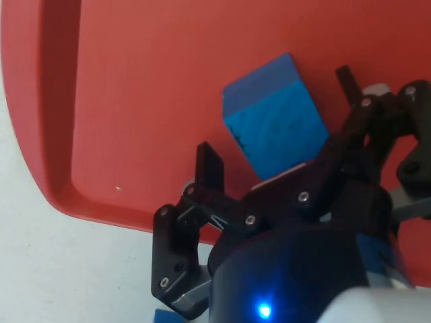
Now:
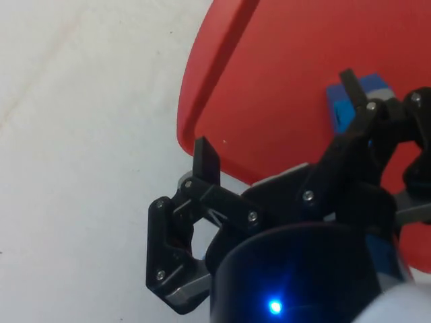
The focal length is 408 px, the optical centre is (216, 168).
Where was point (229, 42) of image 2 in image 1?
[59, 59]
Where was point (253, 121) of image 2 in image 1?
[146, 152]
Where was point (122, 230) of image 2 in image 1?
[47, 310]
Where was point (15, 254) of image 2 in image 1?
out of view
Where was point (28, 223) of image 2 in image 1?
out of view
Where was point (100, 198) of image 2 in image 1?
[5, 280]
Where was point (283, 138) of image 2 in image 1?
[195, 165]
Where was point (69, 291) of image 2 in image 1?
out of view
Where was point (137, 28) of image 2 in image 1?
out of view
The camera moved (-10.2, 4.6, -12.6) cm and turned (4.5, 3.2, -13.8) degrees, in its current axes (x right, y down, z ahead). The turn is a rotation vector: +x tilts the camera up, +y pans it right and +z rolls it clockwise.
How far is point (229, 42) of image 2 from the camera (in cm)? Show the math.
Same point in image 1: (59, 59)
Lens distortion: small
With the camera's turn undone = (59, 59) rotated by (-4.5, -3.2, 13.8) degrees = (63, 54)
Parallax in x = 63 - 229 = -166 px
Pixels from centre = 63 - 216 = -153 px
Depth = (focal length * move right - pixels from centre * move ahead) / parallax = (408 * (-10.2) - (-153) * (-12.6)) / (-166) = (-4161.6 - 1927.8) / (-166) = -6089.4 / (-166) = 36.7 cm
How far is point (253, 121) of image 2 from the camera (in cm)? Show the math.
Same point in image 1: (146, 152)
Lens distortion: small
With the camera's turn undone = (146, 152) rotated by (-4.5, -3.2, 13.8) degrees = (125, 165)
Parallax in x = 125 - 253 = -128 px
Pixels from centre = 125 - 216 = -91 px
Depth = (focal length * move right - pixels from centre * move ahead) / parallax = (408 * (-10.2) - (-91) * (-12.6)) / (-128) = (-4161.6 - 1146.6) / (-128) = -5308.2 / (-128) = 41.5 cm
